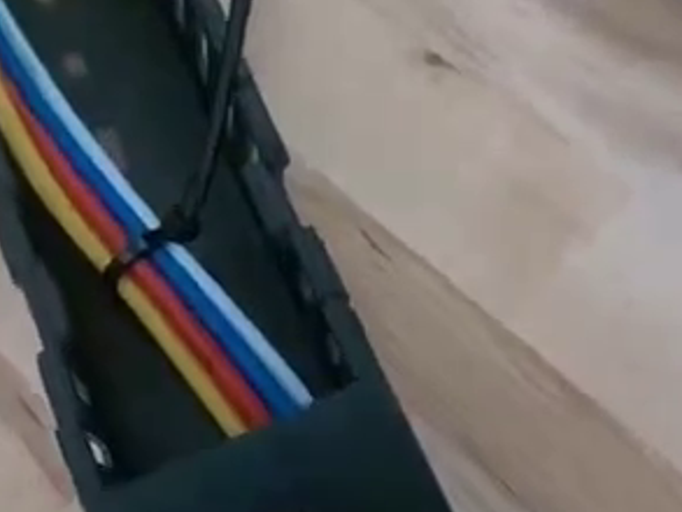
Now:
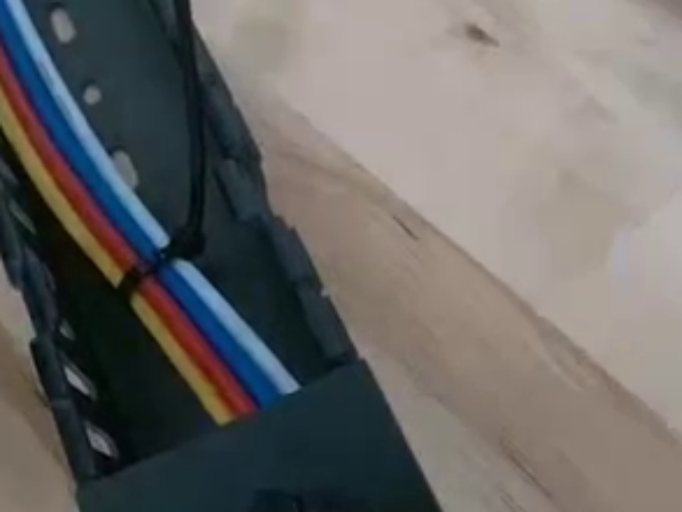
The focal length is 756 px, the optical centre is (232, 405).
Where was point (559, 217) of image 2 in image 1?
[516, 232]
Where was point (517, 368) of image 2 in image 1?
[479, 373]
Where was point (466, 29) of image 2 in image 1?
[424, 54]
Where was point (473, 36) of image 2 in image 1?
[431, 61]
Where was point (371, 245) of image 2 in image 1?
[341, 259]
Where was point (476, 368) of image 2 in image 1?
[440, 373]
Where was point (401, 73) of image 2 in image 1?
[368, 97]
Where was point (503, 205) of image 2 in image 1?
[464, 221]
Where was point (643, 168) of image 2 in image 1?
[593, 186]
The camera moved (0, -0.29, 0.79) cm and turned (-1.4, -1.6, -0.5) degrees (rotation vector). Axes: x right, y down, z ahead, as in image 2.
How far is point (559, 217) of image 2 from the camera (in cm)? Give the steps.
Match in image 1: (516, 232)
Lens distortion: small
Without the rotation = (516, 232) rotated by (1.4, 1.6, 0.5) degrees = (544, 213)
Shift in x = 544 - 559 = -15 px
Pixels from centre = 544 - 232 = 312 px
Depth = (focal length × move right - pixels from centre × move ahead) / shift = (756 × 0 - 312 × 0.79) / (-15) = (0 - 246.48) / (-15) = -246.48 / (-15) = 16.4 cm
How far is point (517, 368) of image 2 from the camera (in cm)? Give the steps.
Match in image 1: (479, 373)
Lens distortion: small
Without the rotation = (479, 373) rotated by (1.4, 1.6, 0.5) degrees = (503, 356)
Shift in x = 503 - 517 = -14 px
Pixels from centre = 503 - 232 = 271 px
Depth = (focal length × move right - pixels from centre × move ahead) / shift = (756 × 0 - 271 × 0.79) / (-14) = (0 - 214.09) / (-14) = -214.09 / (-14) = 15.3 cm
